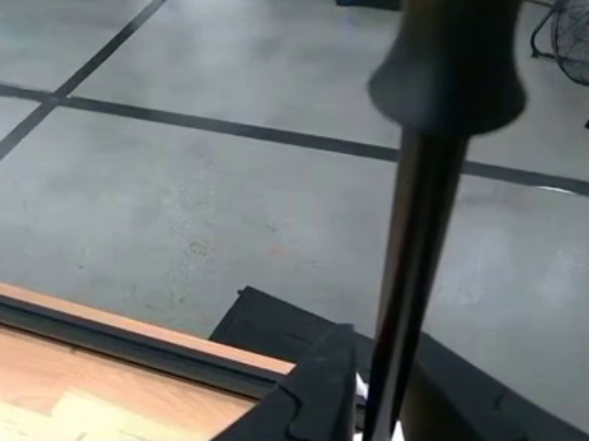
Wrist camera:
To aim straight at the black candle holder at <420, 205>, how far up or down in the gripper's frame should the gripper travel (m)?
Up by 0.041 m.
